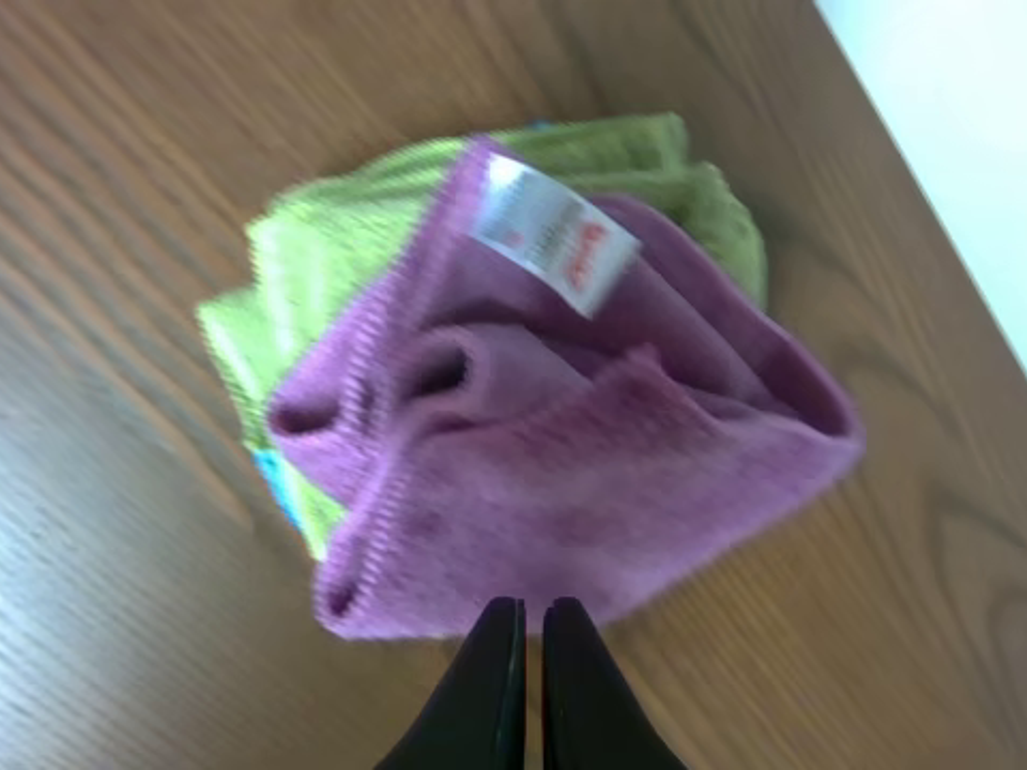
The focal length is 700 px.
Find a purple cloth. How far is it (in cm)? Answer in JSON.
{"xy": [555, 452], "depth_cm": 16.0}
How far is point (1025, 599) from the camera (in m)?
0.432
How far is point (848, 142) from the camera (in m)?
0.346
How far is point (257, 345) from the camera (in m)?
0.204
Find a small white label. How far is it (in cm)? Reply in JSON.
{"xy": [540, 225], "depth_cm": 15.6}
